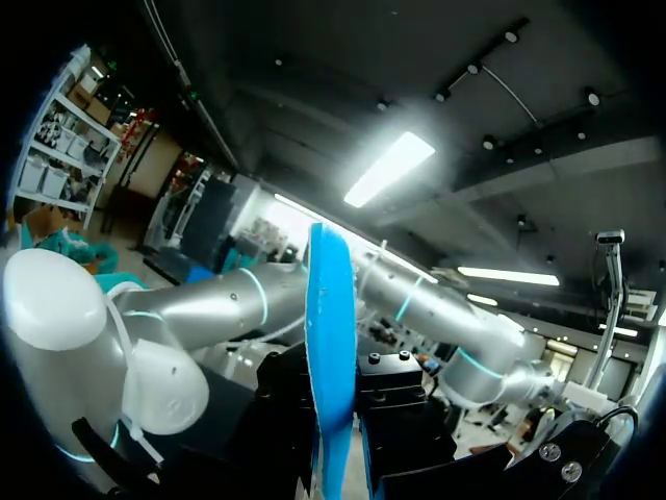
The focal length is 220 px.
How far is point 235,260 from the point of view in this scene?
2.009 m

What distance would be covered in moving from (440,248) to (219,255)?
13.131 ft

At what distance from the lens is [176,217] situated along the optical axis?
10.241 ft

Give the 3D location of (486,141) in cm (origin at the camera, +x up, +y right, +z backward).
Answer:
(114.4, 148.0, -161.1)

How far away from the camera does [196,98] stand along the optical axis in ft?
7.142

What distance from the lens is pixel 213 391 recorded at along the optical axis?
52.0 cm

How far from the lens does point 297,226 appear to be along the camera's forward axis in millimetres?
4294

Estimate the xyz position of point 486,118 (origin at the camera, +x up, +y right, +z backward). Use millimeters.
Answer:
(1286, 1387, -1408)

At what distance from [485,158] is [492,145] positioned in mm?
273

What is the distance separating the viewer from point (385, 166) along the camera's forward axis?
6.762 ft

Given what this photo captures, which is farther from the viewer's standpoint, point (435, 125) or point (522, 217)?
point (522, 217)

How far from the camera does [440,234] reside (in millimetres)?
3754

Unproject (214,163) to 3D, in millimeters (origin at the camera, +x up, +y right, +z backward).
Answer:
(1871, -2500, -3663)

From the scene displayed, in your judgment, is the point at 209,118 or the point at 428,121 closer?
the point at 428,121

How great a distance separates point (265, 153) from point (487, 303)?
21.074 ft

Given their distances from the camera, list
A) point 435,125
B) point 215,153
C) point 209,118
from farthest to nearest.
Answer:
1. point 215,153
2. point 209,118
3. point 435,125

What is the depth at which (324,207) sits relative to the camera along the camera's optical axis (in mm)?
4301

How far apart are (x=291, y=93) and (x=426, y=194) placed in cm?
235.2

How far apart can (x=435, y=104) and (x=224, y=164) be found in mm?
3977

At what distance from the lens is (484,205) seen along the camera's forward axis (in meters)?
2.524

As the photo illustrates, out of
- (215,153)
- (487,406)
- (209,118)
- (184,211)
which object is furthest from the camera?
(215,153)

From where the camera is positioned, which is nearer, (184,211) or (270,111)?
(270,111)

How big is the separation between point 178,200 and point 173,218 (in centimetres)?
33.9
